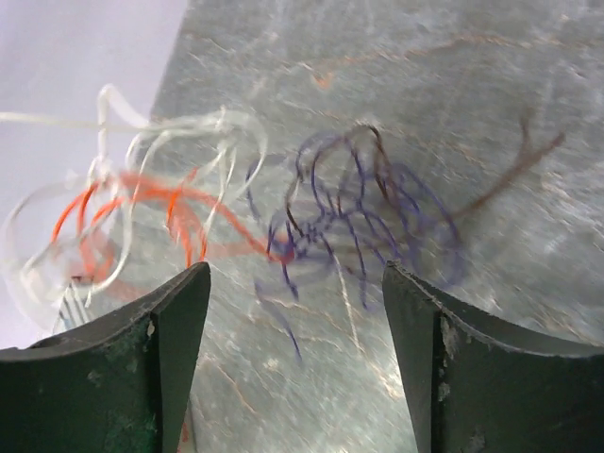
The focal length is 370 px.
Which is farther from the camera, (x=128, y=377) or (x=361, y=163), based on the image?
(x=361, y=163)

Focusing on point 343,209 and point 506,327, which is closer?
point 506,327

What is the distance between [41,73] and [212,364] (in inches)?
15.90

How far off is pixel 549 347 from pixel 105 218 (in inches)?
22.84

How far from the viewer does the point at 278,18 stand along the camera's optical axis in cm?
32.0

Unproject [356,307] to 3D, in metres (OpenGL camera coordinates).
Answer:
(0.037, -0.053, -0.245)

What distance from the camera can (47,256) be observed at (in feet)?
1.86

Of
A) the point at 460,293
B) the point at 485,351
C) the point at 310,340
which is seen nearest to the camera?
the point at 485,351

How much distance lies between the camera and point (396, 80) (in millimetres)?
239

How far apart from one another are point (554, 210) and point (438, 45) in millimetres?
118

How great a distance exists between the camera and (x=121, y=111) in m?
0.52

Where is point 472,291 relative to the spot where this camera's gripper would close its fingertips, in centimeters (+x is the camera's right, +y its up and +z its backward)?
(9.5, -1.6, -4.9)

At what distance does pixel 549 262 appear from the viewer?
175 mm

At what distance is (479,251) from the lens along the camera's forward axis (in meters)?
0.20

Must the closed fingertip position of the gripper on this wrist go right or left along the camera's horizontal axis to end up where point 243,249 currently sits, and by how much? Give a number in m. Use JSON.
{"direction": "left", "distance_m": 0.048}

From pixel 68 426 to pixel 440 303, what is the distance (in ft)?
0.29

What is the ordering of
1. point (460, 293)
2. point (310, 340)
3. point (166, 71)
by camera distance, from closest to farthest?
point (460, 293) → point (310, 340) → point (166, 71)

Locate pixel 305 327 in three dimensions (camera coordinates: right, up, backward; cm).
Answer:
(0.4, -7.4, -27.2)

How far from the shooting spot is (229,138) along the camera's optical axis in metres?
0.35

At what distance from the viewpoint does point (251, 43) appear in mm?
343

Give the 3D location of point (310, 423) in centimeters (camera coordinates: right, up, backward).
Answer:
(0.7, -14.0, -26.2)

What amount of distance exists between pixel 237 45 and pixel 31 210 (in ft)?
1.28

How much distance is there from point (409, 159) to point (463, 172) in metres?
0.04

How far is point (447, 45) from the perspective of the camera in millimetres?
218

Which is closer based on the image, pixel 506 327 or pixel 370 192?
pixel 506 327

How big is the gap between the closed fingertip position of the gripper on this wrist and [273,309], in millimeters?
155

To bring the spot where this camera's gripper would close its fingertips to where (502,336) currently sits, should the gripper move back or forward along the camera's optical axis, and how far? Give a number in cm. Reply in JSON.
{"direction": "back", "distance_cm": 7.2}
